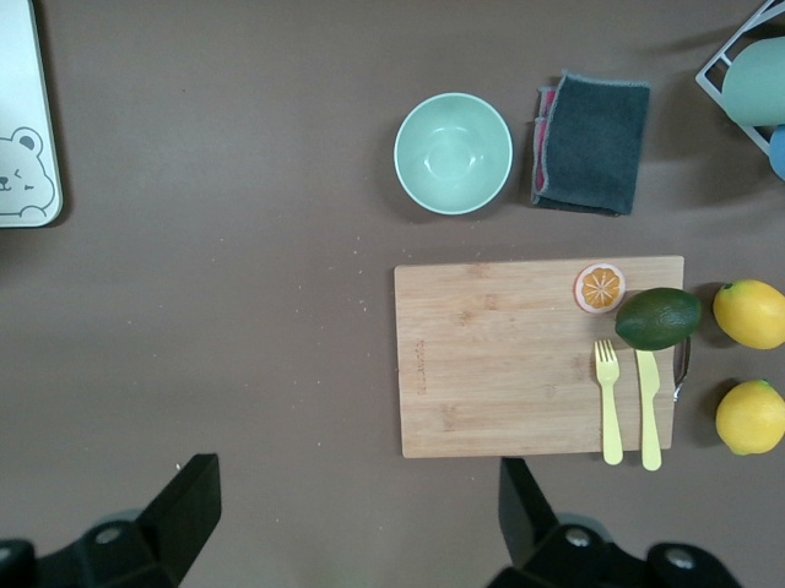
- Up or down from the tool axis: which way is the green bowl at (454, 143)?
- Up
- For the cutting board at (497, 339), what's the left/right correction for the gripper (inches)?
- Right by 5.3 in
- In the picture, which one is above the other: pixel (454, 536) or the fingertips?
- The fingertips
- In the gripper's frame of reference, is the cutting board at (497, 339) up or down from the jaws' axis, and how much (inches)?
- Down by 1.5 in
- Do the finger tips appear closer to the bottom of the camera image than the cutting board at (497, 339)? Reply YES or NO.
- YES
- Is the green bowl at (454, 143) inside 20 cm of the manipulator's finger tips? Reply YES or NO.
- NO
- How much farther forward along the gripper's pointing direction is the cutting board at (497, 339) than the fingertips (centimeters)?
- 38.8 cm
